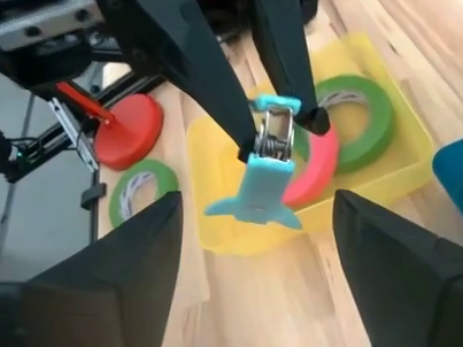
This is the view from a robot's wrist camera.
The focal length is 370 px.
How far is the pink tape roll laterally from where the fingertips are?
0.073 m right.
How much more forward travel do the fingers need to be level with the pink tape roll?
Approx. 0.261 m.
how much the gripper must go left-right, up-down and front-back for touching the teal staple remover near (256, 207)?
0.002 m left / 0.001 m down / 0.002 m forward.
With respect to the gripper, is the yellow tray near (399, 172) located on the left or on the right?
Right.
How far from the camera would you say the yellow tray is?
Approx. 0.332 m.
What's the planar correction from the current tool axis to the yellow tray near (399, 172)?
0.143 m right / 0.086 m down.
